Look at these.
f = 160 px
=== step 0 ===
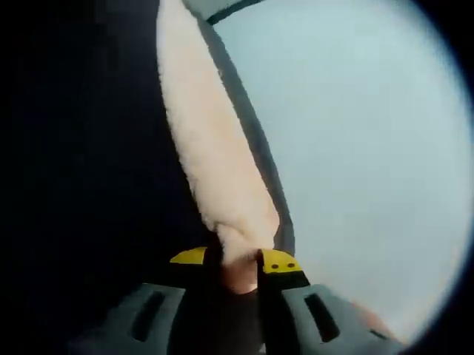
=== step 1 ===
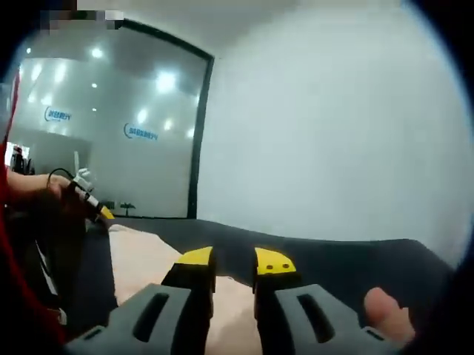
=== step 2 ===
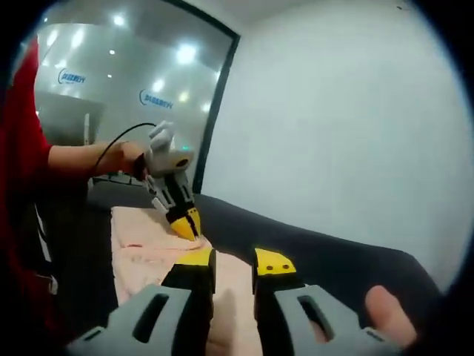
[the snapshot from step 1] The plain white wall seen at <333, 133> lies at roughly 0.53 m from the camera.
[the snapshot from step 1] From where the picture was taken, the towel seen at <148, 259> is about 0.26 m away.
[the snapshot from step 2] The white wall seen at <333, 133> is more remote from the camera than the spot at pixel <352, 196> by 0.08 m.
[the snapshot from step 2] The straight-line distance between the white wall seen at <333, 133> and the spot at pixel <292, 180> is 0.27 m.
